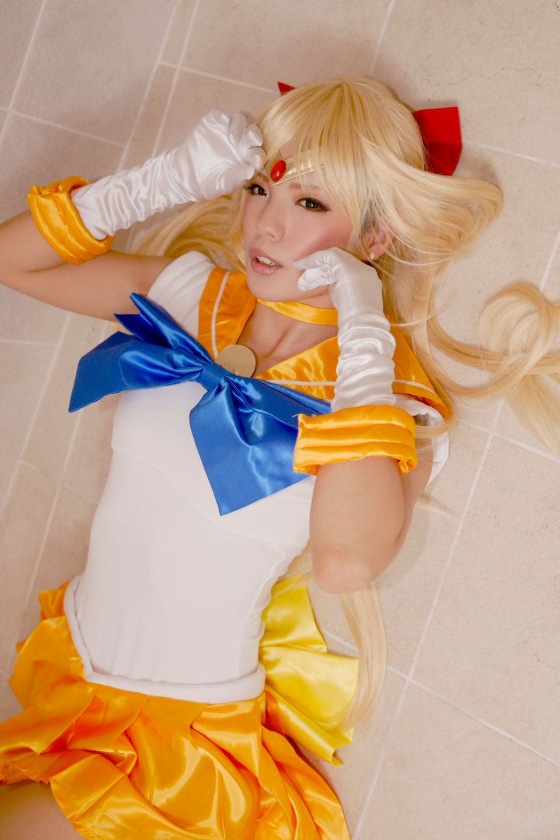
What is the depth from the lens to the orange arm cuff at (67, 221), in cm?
122.5
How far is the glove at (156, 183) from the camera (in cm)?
117.5
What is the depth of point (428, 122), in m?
1.186
